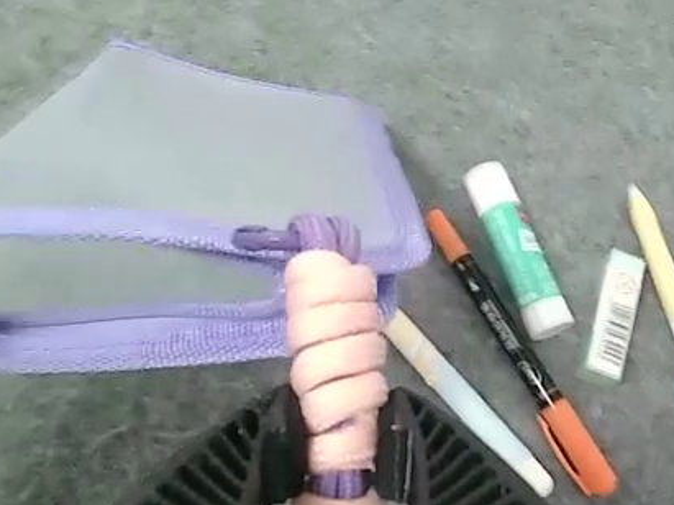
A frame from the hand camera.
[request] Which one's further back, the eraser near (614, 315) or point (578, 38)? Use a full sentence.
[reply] Between point (578, 38) and the eraser near (614, 315), the one that lies farther from the camera is point (578, 38).
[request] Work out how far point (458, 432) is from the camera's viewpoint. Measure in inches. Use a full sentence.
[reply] The z-distance from the camera to point (458, 432) is 4.5 in.
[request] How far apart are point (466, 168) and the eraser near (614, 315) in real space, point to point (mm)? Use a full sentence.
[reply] The Euclidean distance from point (466, 168) to the eraser near (614, 315) measures 99 mm.
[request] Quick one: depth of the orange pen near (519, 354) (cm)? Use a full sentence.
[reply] Measured from the camera, the orange pen near (519, 354) is 30.6 cm away.
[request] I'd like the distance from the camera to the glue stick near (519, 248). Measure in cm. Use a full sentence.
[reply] The glue stick near (519, 248) lies at roughly 31.5 cm from the camera.
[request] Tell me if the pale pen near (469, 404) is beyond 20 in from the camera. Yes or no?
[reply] no
